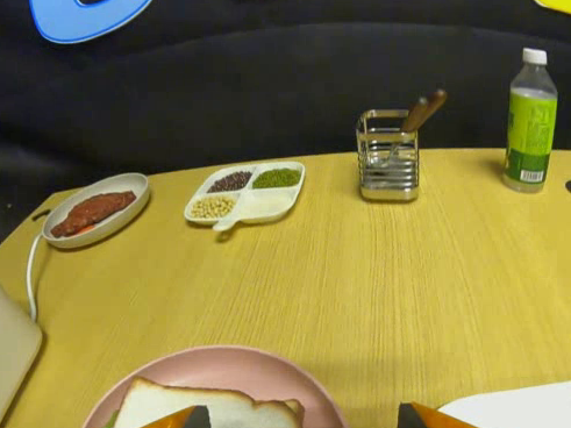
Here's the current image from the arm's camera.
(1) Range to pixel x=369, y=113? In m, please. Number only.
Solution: 0.459
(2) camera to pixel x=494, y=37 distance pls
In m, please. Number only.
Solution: 0.493
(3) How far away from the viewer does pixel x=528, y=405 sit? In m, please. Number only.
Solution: 0.180
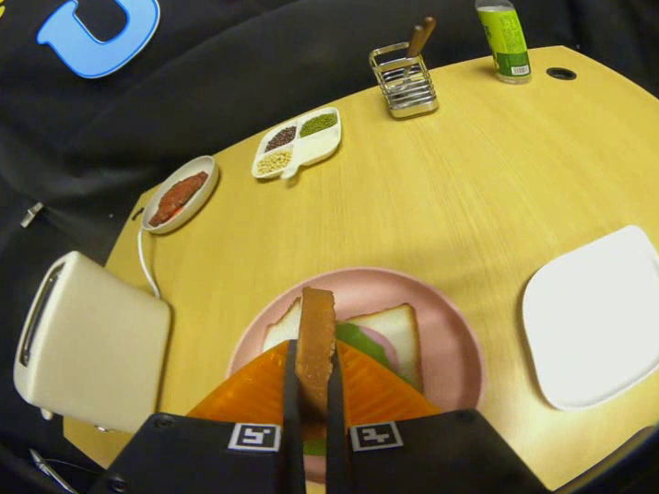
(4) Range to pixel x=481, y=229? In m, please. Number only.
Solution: 0.243
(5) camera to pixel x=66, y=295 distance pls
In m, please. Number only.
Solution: 0.207
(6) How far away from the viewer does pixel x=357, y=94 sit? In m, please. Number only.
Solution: 0.488
